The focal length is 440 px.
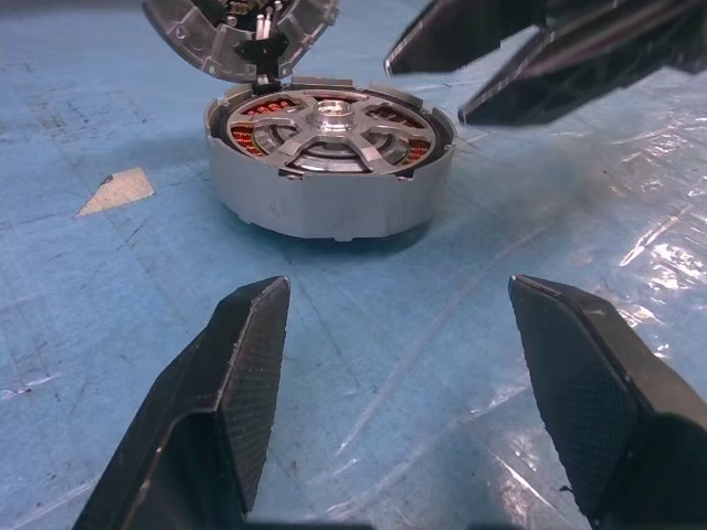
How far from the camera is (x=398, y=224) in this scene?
0.151 m

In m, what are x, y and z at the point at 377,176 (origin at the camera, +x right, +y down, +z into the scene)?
(0.007, -0.028, 0.137)

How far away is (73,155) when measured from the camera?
0.195 meters

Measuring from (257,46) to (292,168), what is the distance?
0.066 meters

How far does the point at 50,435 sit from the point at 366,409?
2.90 inches

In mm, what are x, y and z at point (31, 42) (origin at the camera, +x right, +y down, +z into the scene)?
(-233, -162, 311)

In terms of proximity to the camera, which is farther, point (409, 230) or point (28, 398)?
point (409, 230)

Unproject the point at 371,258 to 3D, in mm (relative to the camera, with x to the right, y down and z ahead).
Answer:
(6, -2, 155)

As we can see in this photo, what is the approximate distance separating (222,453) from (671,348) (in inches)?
5.35

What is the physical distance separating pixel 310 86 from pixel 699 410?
0.181 metres

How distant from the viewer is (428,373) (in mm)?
119

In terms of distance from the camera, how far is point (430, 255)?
0.159 meters

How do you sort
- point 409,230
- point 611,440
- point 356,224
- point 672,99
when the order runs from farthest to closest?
point 672,99, point 409,230, point 356,224, point 611,440

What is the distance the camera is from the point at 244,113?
0.554 feet

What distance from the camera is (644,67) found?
0.435 feet

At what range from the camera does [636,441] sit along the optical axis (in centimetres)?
6.0

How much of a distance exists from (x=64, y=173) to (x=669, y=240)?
0.840 ft

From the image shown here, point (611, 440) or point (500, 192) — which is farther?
point (500, 192)

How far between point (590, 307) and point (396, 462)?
0.055 meters

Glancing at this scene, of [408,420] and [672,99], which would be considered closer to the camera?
[408,420]

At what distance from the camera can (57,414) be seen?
4.03 inches

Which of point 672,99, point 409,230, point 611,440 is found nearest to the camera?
point 611,440

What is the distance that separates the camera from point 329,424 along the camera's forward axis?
106mm
